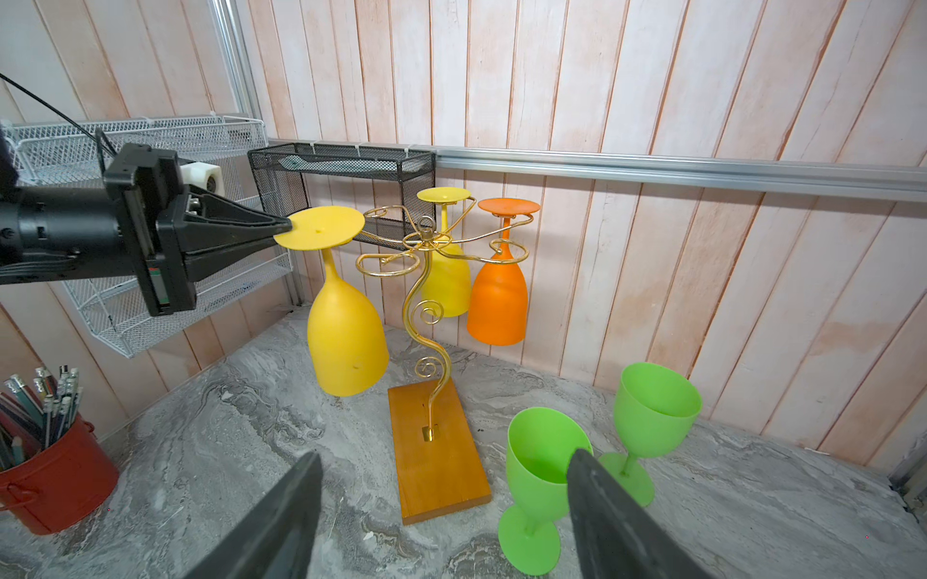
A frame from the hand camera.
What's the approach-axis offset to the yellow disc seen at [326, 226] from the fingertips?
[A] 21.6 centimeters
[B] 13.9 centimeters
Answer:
[A]
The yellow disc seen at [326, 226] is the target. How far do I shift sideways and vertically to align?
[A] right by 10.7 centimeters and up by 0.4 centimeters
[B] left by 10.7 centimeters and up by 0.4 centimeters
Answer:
[B]
